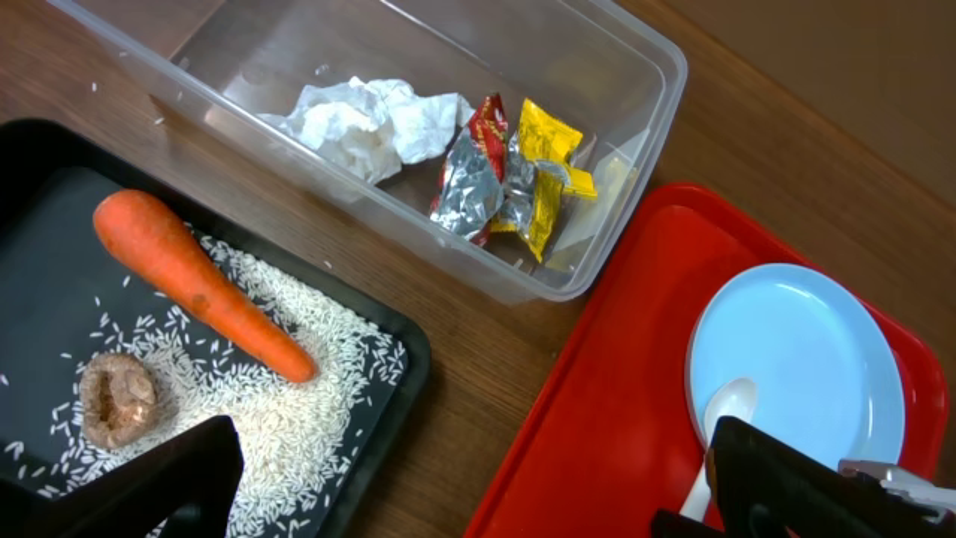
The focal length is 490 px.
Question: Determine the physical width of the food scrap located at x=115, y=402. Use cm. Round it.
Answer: The food scrap located at x=115, y=402: about 4 cm.

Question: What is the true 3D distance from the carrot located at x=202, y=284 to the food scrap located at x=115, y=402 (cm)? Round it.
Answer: Estimated: 8 cm.

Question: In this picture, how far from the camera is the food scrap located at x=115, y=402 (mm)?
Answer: It's roughly 257 mm from the lens.

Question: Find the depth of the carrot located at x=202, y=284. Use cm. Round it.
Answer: That's 27 cm.

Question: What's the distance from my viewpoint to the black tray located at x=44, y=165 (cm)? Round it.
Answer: Roughly 29 cm.

